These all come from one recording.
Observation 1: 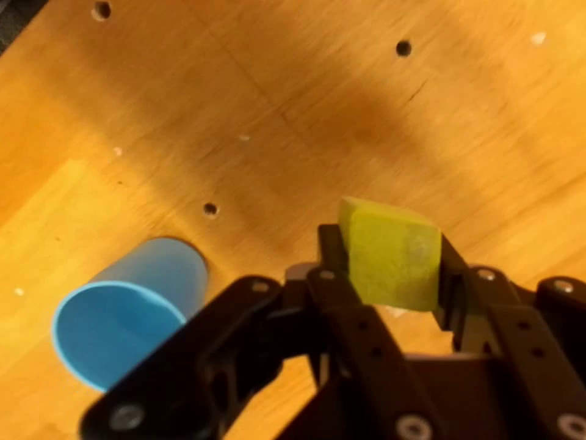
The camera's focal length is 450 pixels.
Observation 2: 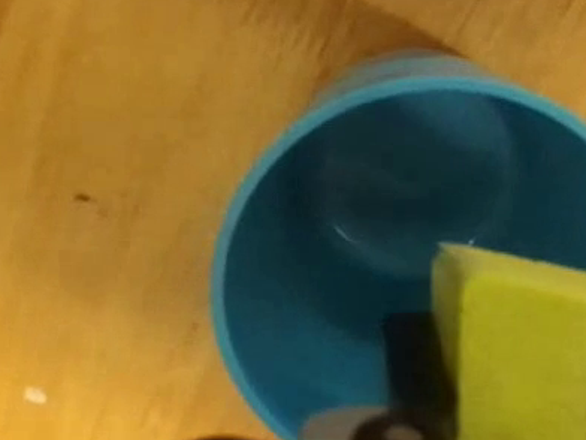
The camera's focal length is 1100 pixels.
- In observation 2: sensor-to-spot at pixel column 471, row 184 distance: 10.1 inches
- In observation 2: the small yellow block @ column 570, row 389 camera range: 5.6 inches
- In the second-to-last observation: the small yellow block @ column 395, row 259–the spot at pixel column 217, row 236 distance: 7.3 inches
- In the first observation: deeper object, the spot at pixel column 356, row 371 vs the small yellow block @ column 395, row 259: The small yellow block @ column 395, row 259
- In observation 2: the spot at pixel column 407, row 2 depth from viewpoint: 10.0 inches
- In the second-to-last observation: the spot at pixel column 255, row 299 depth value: 4.4 inches
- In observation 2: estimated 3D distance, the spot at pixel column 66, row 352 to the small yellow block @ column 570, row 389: 6.7 inches
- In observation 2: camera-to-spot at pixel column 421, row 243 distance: 10.4 inches
